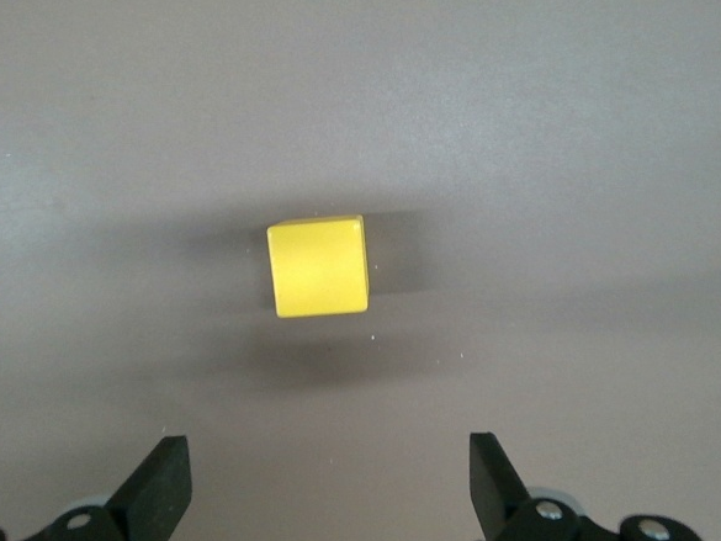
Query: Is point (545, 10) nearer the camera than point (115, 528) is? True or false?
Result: false
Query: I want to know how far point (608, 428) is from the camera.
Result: Maybe 32.6 cm.
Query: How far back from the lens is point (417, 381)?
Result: Roughly 32.5 cm from the viewpoint.
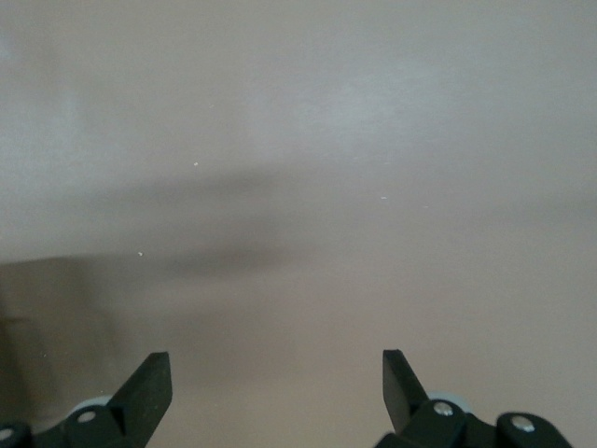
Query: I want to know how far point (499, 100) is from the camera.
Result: Maybe 45.8 cm.
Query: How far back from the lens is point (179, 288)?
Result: Roughly 52.2 cm from the viewpoint.
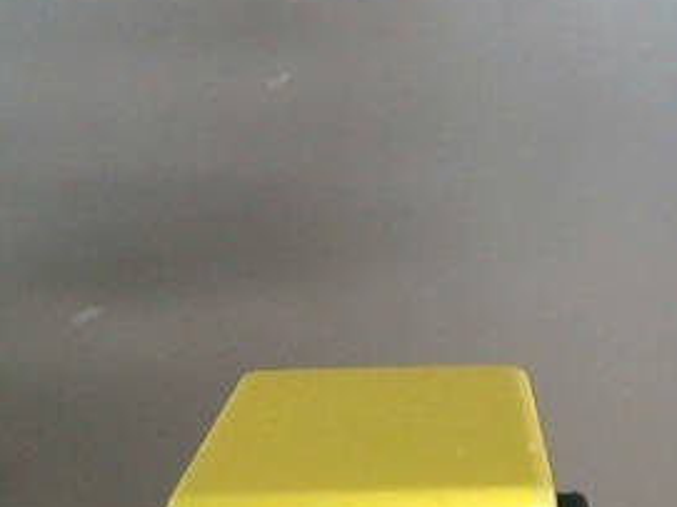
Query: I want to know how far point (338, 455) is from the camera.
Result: Maybe 14.0 cm.
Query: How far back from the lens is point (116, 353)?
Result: Roughly 50.1 cm from the viewpoint.
